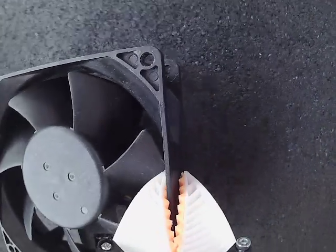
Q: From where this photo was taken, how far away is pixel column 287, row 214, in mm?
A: 136 mm
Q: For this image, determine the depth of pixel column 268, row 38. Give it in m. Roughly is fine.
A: 0.12 m
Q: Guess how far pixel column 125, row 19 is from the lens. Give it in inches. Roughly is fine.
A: 5 in
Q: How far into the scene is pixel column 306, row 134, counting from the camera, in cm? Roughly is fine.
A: 13 cm
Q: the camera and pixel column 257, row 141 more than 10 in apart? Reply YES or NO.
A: NO
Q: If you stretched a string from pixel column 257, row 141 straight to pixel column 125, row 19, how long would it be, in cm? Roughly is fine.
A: 9 cm
